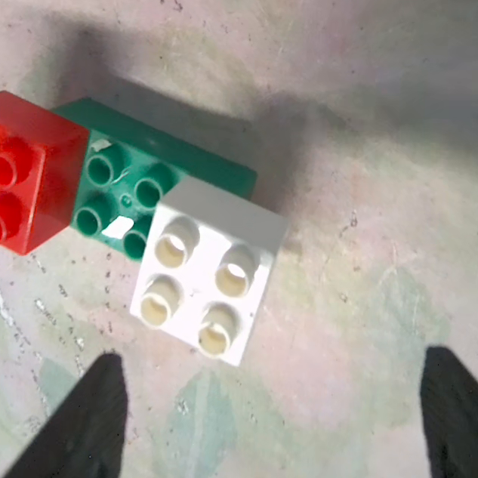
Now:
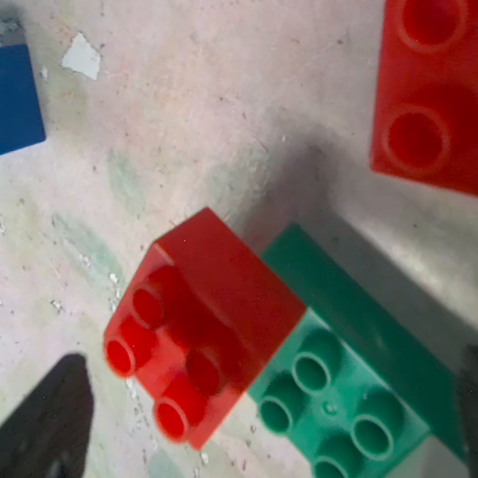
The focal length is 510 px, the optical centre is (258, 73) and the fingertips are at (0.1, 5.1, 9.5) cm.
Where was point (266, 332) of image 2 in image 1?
[59, 153]
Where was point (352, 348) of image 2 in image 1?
[127, 144]
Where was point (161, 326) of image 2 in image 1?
out of view
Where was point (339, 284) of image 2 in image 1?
[121, 121]
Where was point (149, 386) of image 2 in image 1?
out of view
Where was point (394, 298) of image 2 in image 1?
[164, 119]
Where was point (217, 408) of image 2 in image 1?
[34, 218]
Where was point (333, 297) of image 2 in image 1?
[114, 125]
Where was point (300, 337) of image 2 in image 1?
[93, 155]
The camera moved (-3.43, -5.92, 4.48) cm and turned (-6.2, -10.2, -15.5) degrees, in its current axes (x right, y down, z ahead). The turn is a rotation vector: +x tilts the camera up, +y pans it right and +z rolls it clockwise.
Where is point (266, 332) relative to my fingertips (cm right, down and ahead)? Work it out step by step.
Same point in image 1: (59, 153)
Lens distortion: small
Corrected for the turn = (59, 153) rotated by (6.2, 10.2, 15.5) degrees = (152, 54)
Parallax in y = 54 - 332 = -278 px
Pixels from centre = 54 - 73 = -19 px
Depth = (focal length * move down - pixels from centre * move ahead) / parallax = (510 * (-5.92) - (-19) * 4.48) / (-278) = (-3019.2 - (-85.12)) / (-278) = -2934.08 / (-278) = 10.6 cm
Right of the camera ≈ 0.2 cm
Down from the camera ≈ 5.0 cm
From the fingertips = (right, down, depth) - fingertips = (0.2, 5.0, 10.6) - (0.1, 5.1, 9.5) = (0.1, -0.1, 1.1) cm
Would closing now pinch that exact spot? maybe
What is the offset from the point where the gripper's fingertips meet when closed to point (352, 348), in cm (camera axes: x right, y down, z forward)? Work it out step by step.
Same point in image 1: (127, 144)
Lens distortion: small
Corrected for the turn = (127, 144) rotated by (6.2, 10.2, 15.5) degrees = (214, 63)
Parallax in y = 63 - 348 = -285 px
Pixels from centre = 63 - 73 = -10 px
Depth = (focal length * move down - pixels from centre * move ahead) / parallax = (510 * (-5.92) - (-10) * 4.48) / (-285) = (-3019.2 - (-44.8)) / (-285) = -2974.4 / (-285) = 10.4 cm
Right of the camera ≈ 1.9 cm
Down from the camera ≈ 5.2 cm
From the fingertips = (right, down, depth) - fingertips = (1.9, 5.2, 10.4) - (0.1, 5.1, 9.5) = (1.8, 0.1, 0.9) cm
Would closing now pinch that exact spot? maybe
